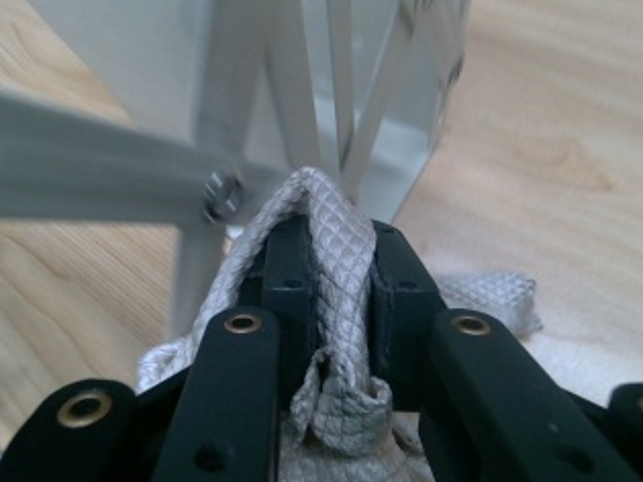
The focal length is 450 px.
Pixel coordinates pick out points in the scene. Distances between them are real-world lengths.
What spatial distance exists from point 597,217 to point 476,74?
3.48 inches

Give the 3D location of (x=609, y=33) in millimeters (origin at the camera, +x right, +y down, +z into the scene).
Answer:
(139, -100, 222)

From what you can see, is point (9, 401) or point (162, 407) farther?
point (9, 401)

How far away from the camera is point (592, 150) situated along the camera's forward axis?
0.191 m

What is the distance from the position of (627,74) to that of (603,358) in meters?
0.136

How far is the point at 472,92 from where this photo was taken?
21.3 centimetres

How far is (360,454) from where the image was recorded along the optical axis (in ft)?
0.274

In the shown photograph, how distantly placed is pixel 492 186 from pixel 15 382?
206mm

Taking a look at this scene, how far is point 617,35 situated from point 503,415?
238 millimetres

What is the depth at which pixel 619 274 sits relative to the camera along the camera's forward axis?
164mm

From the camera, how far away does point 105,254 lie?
18.9 centimetres

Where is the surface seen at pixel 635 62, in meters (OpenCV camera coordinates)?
(0.144, -0.082, 0.211)

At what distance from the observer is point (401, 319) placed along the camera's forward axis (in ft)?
0.258

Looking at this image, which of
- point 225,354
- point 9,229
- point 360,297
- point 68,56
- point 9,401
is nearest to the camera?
point 225,354

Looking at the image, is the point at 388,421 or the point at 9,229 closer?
the point at 388,421

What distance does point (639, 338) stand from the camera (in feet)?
0.503

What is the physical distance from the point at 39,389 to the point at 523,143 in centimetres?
22.1

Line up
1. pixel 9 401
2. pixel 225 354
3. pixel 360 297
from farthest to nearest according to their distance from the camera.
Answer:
pixel 9 401 → pixel 360 297 → pixel 225 354

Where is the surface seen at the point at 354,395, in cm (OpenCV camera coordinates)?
(0.6, 2.7, 7.8)

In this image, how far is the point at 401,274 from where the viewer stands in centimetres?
8.3

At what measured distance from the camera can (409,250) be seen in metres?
0.094

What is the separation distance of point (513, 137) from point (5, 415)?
234mm
